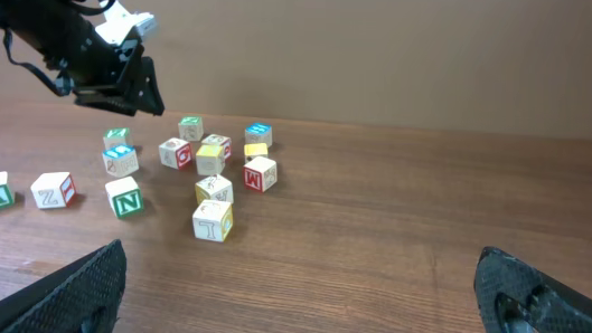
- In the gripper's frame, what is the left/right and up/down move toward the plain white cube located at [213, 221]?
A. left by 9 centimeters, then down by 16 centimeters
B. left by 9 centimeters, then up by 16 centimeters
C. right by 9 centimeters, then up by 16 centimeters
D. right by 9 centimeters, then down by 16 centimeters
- A. left by 9 centimeters, then down by 16 centimeters
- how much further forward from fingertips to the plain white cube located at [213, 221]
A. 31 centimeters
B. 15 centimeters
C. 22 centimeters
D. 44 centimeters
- C. 22 centimeters
